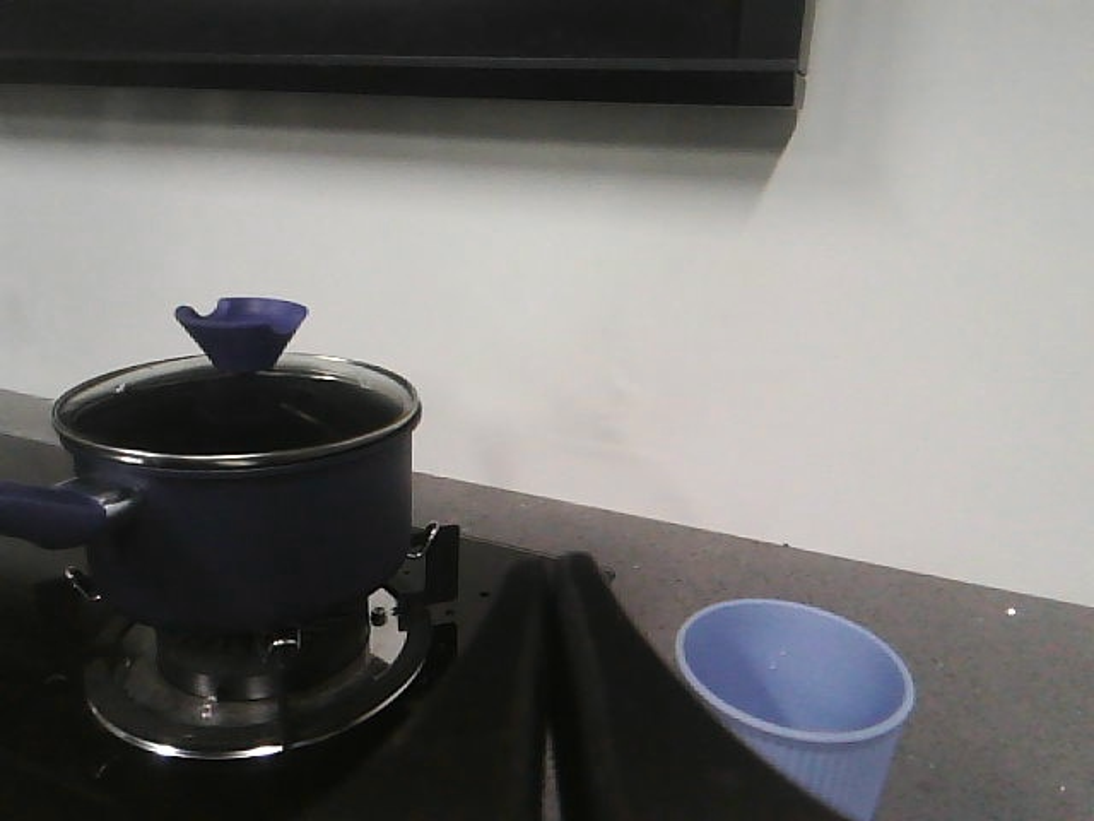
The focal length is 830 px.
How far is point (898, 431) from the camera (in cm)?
57.4
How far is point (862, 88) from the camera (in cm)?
52.8
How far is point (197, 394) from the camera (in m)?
0.43
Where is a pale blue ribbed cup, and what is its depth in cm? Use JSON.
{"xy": [799, 679], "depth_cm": 34.0}
